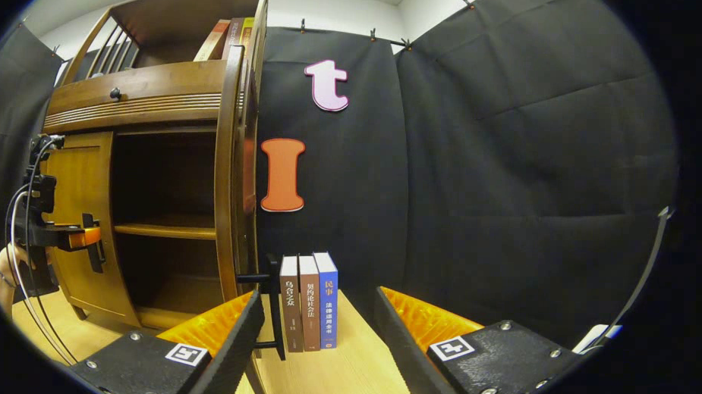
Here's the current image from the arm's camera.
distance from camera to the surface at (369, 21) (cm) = 154.3
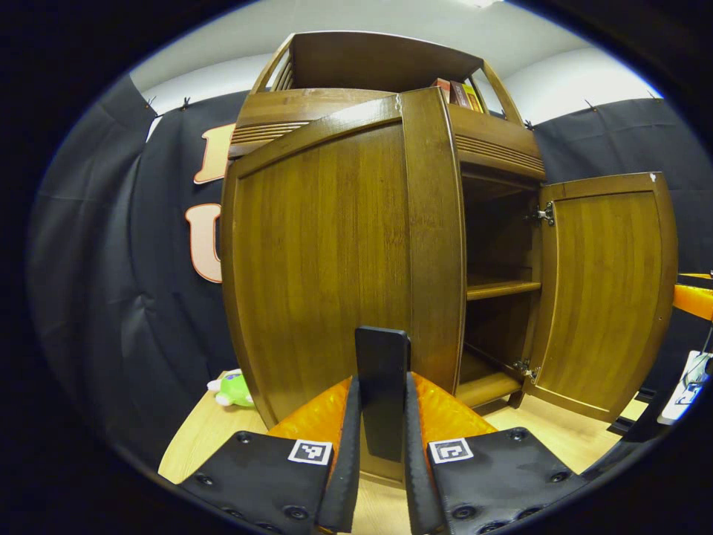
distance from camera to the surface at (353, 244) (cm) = 17.4
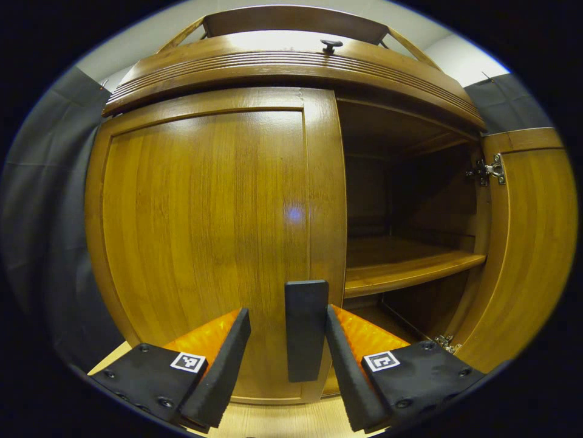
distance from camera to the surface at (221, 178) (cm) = 14.5
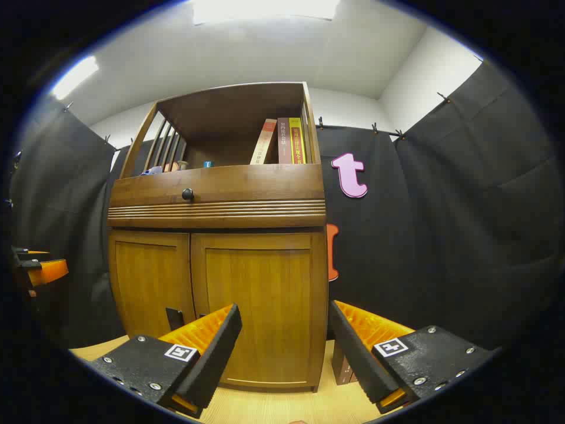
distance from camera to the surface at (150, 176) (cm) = 39.2
